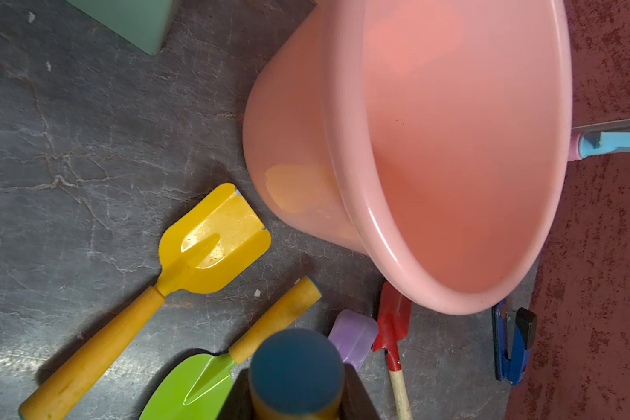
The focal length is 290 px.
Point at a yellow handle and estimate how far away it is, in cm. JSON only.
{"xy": [64, 388], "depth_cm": 19.0}
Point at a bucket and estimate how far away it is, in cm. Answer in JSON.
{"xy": [408, 125], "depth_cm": 27.8}
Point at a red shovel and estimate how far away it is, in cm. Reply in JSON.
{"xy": [394, 307], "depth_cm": 38.6}
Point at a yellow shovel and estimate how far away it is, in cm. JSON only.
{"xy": [218, 239], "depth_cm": 25.7}
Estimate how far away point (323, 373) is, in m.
0.076
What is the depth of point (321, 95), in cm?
10.7
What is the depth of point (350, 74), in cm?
10.2
